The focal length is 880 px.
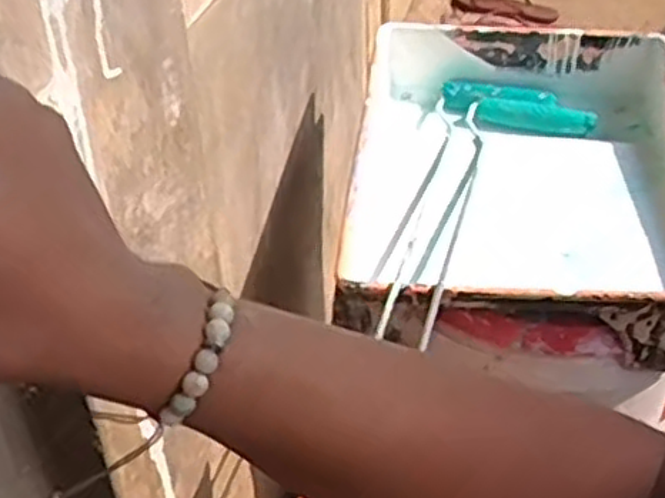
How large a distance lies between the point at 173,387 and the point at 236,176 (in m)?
0.427

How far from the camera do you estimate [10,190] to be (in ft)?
0.847

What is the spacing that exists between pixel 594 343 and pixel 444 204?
6.21 inches

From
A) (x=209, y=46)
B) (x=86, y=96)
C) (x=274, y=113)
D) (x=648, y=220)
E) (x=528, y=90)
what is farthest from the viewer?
(x=528, y=90)

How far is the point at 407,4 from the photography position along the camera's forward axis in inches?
79.97

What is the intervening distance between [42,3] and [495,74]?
1.964ft

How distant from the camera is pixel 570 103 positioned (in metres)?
0.860

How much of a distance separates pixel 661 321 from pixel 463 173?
0.208 meters

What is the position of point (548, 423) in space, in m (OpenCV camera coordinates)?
(0.082, 0.066, 0.330)

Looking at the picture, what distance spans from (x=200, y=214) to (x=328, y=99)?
1.599 feet

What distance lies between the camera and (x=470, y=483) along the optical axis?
1.084ft

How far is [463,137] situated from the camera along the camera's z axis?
2.652ft

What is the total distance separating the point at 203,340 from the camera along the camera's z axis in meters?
0.286

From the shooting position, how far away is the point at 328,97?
98.5 cm

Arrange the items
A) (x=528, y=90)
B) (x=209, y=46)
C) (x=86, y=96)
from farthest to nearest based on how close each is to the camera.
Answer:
(x=528, y=90) → (x=209, y=46) → (x=86, y=96)

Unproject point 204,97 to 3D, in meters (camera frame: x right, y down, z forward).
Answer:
(-0.087, -0.104, 0.606)

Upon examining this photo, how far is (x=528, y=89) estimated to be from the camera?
2.843ft

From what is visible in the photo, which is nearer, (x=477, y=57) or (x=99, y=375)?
(x=99, y=375)

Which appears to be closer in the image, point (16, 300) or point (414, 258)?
point (16, 300)

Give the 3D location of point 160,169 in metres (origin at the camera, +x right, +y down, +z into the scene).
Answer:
(-0.091, -0.042, 0.469)

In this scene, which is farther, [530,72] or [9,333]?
[530,72]

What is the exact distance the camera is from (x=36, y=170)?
26.7cm

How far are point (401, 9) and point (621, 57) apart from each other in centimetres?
122.9
